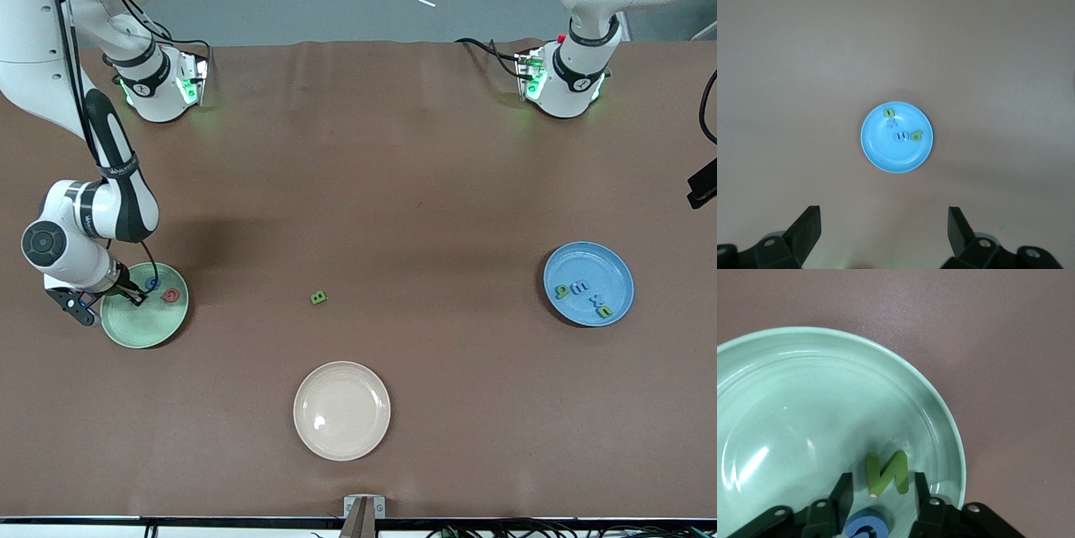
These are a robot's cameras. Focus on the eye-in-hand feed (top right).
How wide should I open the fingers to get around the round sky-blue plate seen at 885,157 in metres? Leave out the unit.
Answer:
0.201
